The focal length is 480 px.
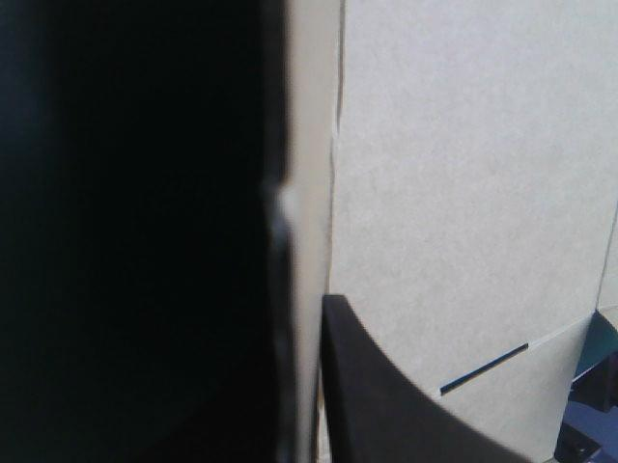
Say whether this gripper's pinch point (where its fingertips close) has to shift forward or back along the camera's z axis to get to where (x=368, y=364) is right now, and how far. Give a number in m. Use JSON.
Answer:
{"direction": "back", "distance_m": 0.036}

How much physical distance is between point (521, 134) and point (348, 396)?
122 millimetres

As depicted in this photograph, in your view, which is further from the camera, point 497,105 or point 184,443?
point 497,105

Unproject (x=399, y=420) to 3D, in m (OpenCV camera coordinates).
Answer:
(0.013, 0.030, 0.067)

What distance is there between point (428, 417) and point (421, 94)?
8.9 cm

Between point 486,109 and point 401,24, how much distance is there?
0.045 m

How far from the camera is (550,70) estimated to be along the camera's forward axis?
15.9 cm

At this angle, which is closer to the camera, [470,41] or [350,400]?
[350,400]

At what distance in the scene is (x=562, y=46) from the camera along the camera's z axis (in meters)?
0.158

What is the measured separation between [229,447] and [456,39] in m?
0.116

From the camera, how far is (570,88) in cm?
16.8

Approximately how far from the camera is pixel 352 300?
0.144 meters

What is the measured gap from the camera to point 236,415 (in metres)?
0.070

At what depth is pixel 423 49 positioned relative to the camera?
0.127 metres

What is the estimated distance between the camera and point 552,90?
16.3cm

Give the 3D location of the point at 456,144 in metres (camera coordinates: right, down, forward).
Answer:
(0.046, -0.019, 0.146)

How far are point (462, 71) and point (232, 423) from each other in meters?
0.113

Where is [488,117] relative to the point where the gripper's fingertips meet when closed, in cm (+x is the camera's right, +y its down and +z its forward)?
(5.5, -6.0, 3.0)

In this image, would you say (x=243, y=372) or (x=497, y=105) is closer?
(x=243, y=372)

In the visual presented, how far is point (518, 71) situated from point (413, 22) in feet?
0.158

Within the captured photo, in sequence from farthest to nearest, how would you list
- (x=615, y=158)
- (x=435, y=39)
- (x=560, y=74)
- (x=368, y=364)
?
(x=615, y=158) > (x=560, y=74) > (x=435, y=39) > (x=368, y=364)

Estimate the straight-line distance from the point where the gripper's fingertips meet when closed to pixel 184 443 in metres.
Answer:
0.060

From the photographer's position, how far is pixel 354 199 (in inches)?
5.17

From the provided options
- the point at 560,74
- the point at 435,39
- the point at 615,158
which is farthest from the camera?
the point at 615,158

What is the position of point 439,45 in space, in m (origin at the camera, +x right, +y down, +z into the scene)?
(0.036, -0.044, 0.130)

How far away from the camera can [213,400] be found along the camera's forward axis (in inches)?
2.94
